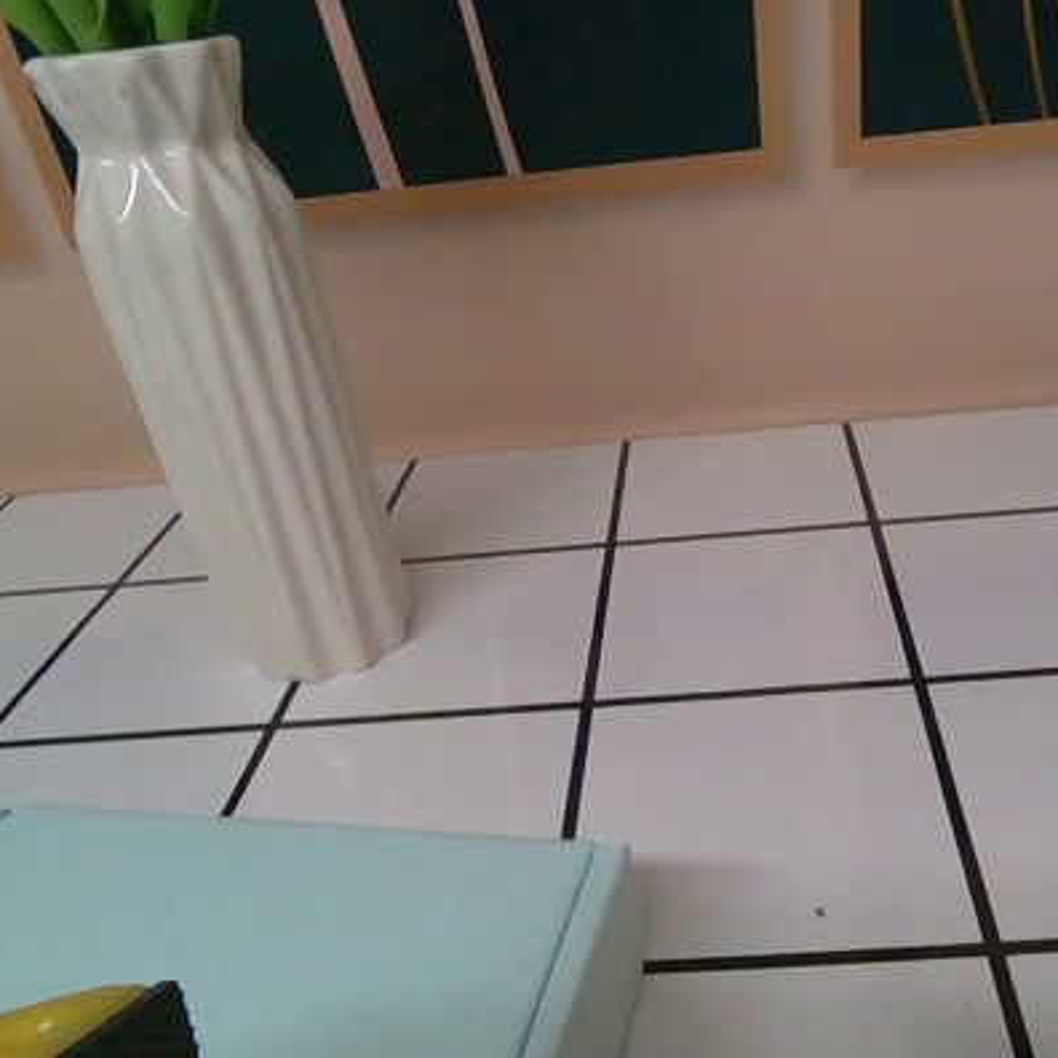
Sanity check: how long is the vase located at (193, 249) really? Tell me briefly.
18.0 cm end to end.
